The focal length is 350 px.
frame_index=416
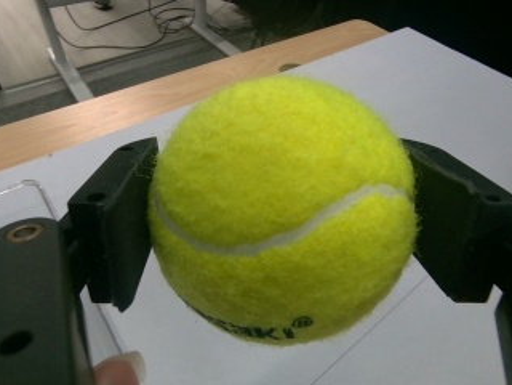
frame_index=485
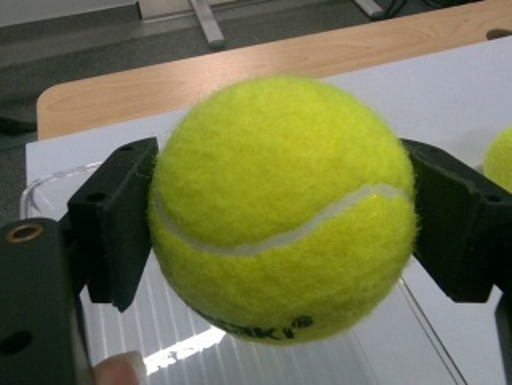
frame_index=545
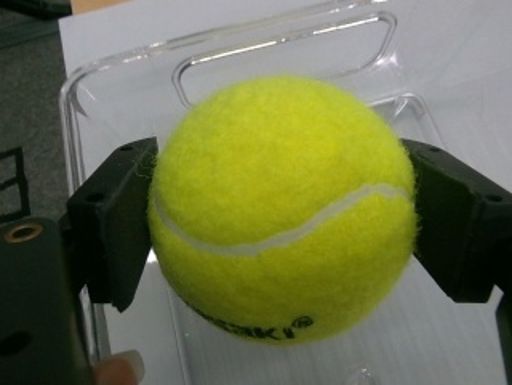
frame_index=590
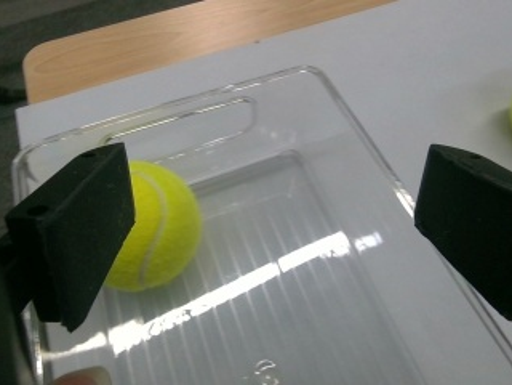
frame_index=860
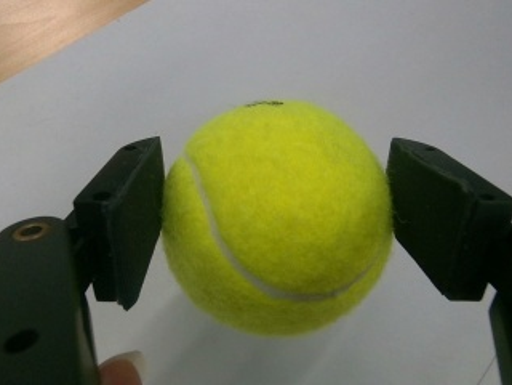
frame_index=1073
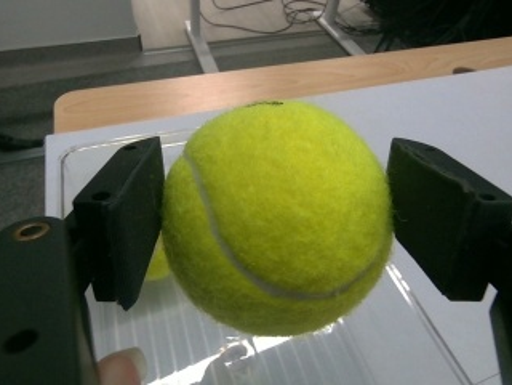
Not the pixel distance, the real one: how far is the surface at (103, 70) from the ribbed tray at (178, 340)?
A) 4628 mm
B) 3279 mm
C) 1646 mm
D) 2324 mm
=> C) 1646 mm
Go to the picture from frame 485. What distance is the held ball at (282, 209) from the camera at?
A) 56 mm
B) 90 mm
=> A) 56 mm
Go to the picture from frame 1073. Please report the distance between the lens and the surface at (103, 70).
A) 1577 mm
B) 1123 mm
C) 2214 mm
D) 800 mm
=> A) 1577 mm
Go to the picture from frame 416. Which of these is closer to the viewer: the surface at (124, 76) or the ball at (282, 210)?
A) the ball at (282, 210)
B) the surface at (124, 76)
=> A) the ball at (282, 210)
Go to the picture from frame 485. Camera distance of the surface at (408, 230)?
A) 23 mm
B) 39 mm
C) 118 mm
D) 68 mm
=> D) 68 mm
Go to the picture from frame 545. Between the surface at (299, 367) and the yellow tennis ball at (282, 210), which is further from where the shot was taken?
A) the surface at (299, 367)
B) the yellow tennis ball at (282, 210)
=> A) the surface at (299, 367)
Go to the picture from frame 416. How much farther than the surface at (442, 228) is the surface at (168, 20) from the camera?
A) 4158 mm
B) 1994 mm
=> B) 1994 mm
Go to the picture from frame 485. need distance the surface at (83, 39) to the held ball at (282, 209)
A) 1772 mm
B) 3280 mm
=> A) 1772 mm
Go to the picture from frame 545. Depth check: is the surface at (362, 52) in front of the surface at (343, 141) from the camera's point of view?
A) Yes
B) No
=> B) No
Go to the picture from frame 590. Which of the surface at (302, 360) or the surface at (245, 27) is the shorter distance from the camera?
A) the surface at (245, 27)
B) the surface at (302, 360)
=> B) the surface at (302, 360)
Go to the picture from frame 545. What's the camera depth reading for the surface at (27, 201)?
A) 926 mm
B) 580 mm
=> A) 926 mm
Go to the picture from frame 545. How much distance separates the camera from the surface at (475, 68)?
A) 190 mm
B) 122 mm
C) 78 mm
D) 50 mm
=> A) 190 mm
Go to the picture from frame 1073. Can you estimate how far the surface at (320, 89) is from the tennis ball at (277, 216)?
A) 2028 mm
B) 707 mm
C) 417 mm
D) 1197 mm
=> C) 417 mm
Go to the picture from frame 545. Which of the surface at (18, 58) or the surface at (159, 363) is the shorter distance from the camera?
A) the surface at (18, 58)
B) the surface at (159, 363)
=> B) the surface at (159, 363)
